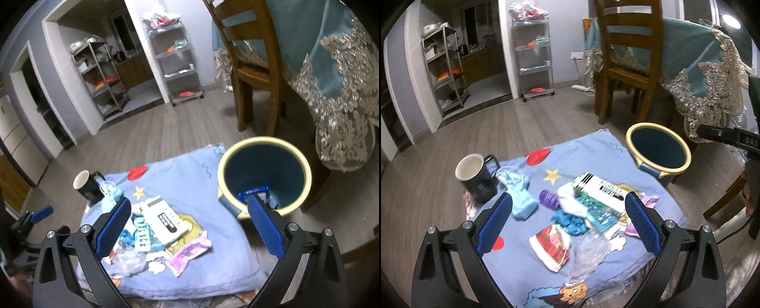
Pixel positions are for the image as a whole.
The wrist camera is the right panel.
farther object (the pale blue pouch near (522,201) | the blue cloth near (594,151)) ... The blue cloth
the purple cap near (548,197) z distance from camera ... 32.7 cm
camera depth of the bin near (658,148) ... 55.6 cm
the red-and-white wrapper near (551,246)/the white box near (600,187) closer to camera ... The red-and-white wrapper
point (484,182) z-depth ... 30.1 cm
